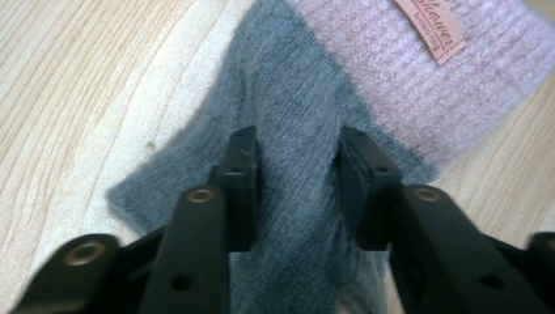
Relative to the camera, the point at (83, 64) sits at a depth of 4.8 inches.
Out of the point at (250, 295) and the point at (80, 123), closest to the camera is the point at (250, 295).
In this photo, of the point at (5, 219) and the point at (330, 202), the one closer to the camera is the point at (330, 202).
